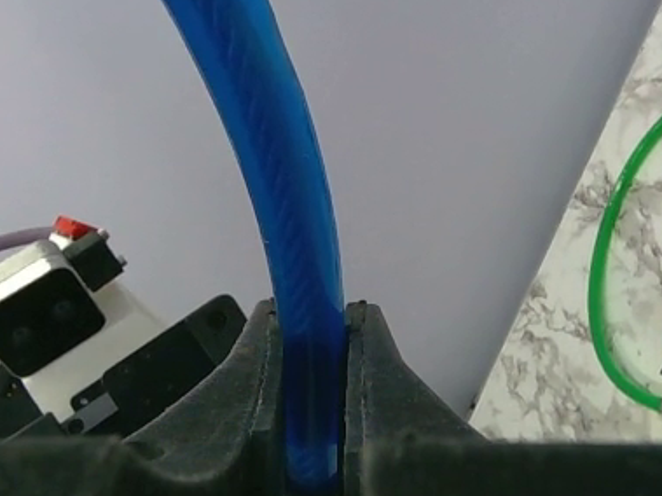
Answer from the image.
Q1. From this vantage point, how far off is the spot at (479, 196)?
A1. 83.5 centimetres

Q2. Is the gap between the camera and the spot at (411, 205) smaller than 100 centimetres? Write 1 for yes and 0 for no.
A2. 1

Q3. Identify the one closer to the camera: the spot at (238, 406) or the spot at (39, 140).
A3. The spot at (238, 406)

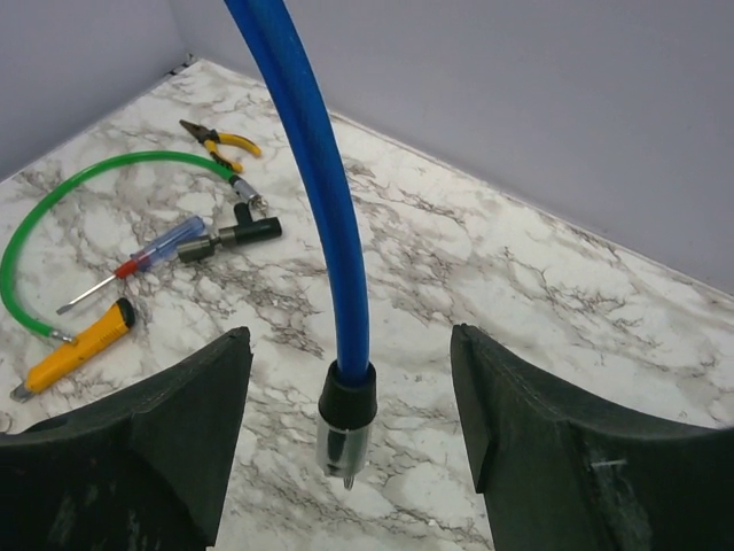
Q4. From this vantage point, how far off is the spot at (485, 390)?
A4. 11.6 centimetres

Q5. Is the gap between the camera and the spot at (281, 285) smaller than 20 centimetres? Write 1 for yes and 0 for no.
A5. 0

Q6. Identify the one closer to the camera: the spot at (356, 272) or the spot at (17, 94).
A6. The spot at (356, 272)

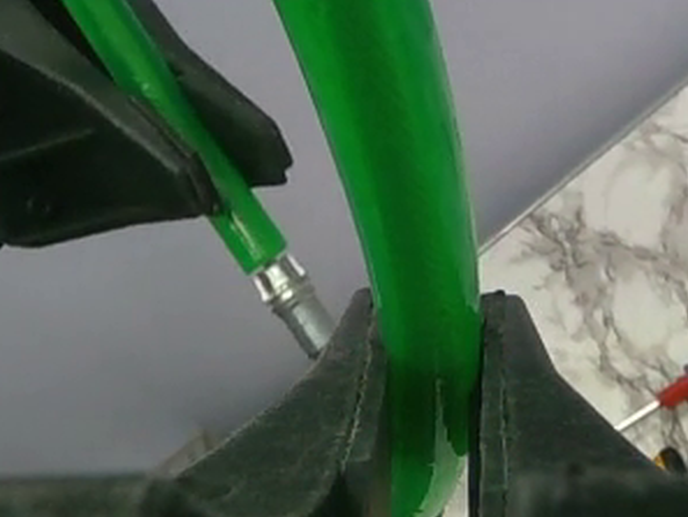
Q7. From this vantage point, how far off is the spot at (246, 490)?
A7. 7.8 centimetres

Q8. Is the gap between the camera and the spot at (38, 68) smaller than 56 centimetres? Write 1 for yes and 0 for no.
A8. 1

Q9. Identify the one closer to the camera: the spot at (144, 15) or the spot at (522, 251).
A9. The spot at (144, 15)

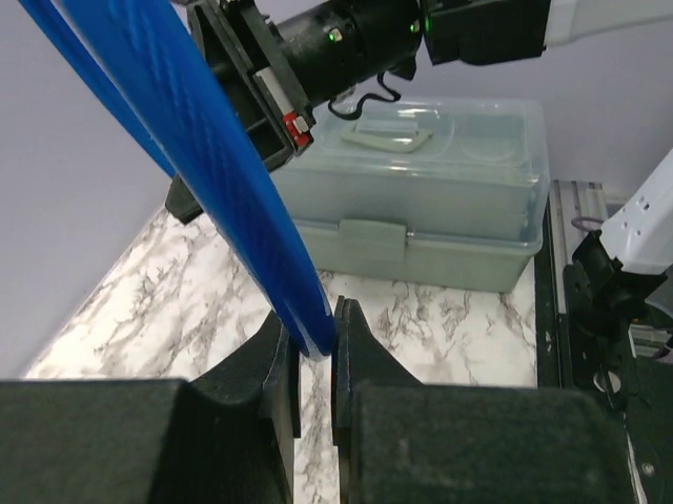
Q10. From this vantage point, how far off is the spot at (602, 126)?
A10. 66.5 centimetres

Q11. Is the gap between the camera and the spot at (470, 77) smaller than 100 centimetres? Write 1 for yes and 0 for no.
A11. 1

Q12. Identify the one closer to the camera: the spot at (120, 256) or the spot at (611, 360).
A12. The spot at (611, 360)

